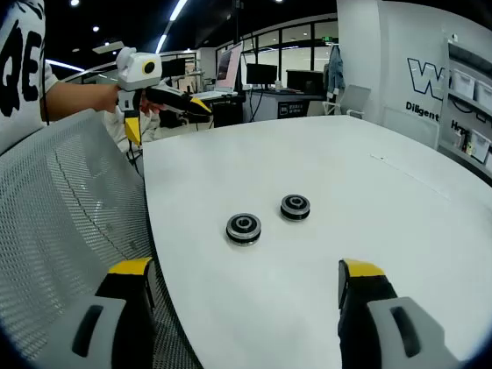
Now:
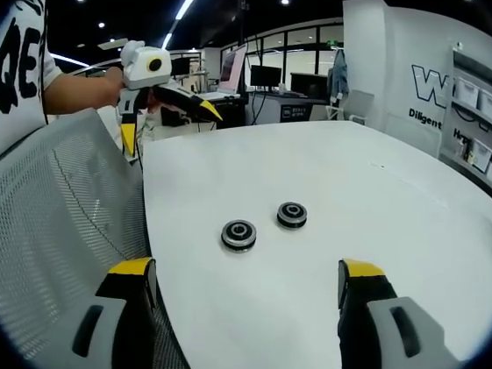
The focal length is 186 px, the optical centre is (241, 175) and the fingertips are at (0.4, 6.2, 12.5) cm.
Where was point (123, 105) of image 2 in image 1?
[123, 104]
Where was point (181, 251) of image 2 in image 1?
[186, 246]
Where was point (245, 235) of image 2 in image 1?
[250, 228]
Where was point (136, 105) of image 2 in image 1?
[134, 104]
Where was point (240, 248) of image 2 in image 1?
[245, 241]
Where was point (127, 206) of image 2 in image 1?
[129, 205]
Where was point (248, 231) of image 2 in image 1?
[253, 224]
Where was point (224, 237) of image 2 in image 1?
[228, 231]
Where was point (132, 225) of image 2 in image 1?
[135, 224]
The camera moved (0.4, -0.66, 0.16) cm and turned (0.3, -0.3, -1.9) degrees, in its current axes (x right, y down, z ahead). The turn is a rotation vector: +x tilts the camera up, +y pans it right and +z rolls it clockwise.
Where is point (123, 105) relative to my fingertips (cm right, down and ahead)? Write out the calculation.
Match in image 1: (123, 104)
Lens distortion: too large to triangulate
Estimated depth ≈ 22.6 cm
Right of the camera ≈ -17.9 cm
Down from the camera ≈ -10.6 cm
From the fingertips = (right, down, depth) - fingertips = (-17.9, -10.6, 22.6) - (0.4, 6.2, 12.5) = (-18.3, -16.8, 10.1) cm
Between the fingers? no
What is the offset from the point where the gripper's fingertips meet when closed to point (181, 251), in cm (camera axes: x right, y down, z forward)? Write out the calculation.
Match in image 1: (186, 246)
Lens distortion: small
Without the rotation = (186, 246) rotated by (-0.3, 0.3, 1.9) degrees = (185, 245)
Parallax in y = 245 - 251 = -6 px, too small to triangulate
Estimated depth ≈ 20.7 cm
Right of the camera ≈ -7.4 cm
Down from the camera ≈ 9.4 cm
From the fingertips = (right, down, depth) - fingertips = (-7.4, 9.4, 20.7) - (0.4, 6.2, 12.5) = (-7.8, 3.2, 8.2) cm
Between the fingers? no
